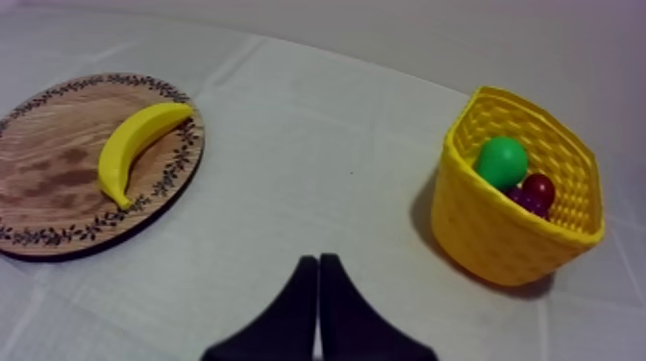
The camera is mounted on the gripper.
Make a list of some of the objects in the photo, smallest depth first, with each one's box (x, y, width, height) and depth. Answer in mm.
1. round wooden board: [0, 73, 204, 187]; 288 mm
2. yellow woven basket: [432, 86, 173, 200]; 291 mm
3. yellow banana: [98, 103, 95, 107]; 346 mm
4. purple grape bunch: [505, 186, 45, 35]; 368 mm
5. red ball: [522, 174, 34, 34]; 398 mm
6. green ball: [475, 136, 53, 55]; 400 mm

